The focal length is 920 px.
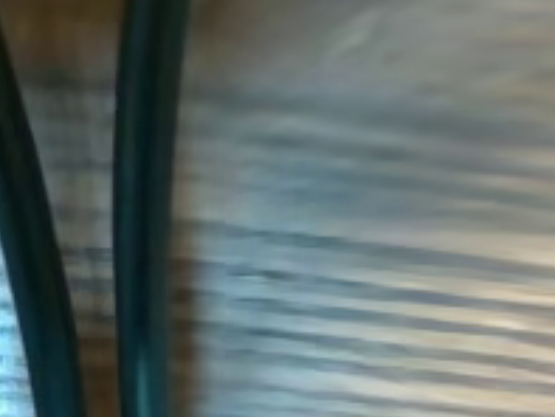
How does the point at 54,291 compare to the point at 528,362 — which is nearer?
the point at 54,291

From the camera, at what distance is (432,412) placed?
105mm

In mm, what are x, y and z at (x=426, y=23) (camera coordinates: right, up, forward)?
(11, 14, 77)

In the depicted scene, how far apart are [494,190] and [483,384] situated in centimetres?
2.6

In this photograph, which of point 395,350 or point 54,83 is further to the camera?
point 395,350

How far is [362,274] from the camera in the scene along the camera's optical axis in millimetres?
91

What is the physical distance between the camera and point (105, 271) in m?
0.085

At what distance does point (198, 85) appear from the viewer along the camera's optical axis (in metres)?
0.076

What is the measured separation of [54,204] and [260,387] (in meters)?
0.032

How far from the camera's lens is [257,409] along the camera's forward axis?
10.0 cm

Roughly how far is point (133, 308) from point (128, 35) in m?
0.025

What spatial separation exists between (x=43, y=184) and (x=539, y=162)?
0.144ft

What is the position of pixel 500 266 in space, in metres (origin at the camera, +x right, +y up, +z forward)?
(0.021, -0.006, 0.093)

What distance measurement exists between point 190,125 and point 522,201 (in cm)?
3.2

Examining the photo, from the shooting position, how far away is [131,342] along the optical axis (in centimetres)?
8.4

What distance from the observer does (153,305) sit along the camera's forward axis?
0.083 m

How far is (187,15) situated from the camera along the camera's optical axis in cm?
7.1

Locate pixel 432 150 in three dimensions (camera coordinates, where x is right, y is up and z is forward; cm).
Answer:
(1.3, 0.5, 8.4)

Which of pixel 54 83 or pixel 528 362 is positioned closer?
pixel 54 83

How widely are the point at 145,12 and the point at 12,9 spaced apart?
0.010m

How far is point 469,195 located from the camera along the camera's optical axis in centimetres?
8.7
